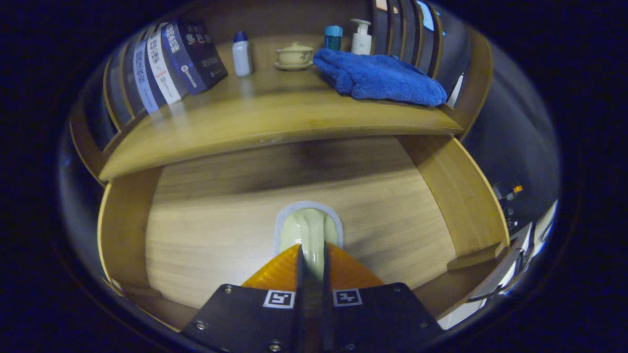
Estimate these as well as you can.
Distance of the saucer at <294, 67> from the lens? 10.6 inches
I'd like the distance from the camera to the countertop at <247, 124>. 6.0 inches
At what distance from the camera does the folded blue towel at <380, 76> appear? 6.3 inches
